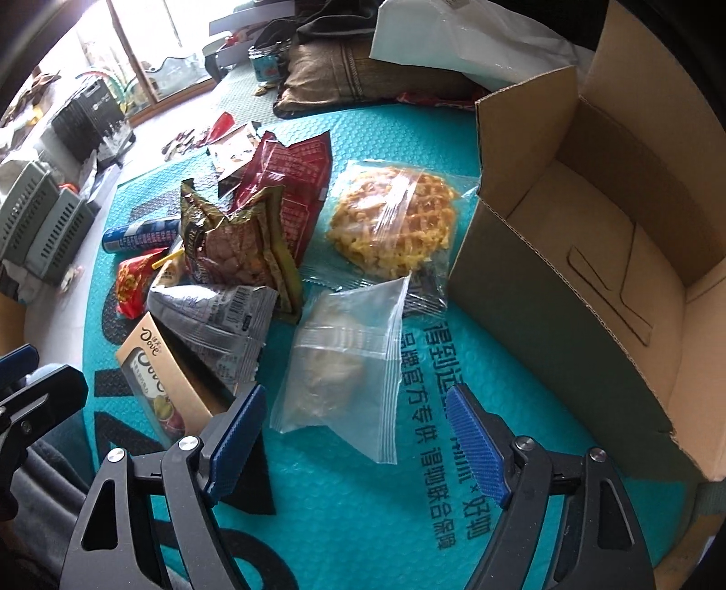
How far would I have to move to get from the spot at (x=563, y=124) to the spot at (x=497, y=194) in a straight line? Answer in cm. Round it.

16

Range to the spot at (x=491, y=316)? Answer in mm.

143

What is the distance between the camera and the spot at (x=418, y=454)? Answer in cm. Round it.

14

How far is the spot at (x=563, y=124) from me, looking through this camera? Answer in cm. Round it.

15

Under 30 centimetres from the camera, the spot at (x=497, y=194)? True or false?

true

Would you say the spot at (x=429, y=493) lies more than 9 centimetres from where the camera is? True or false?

true

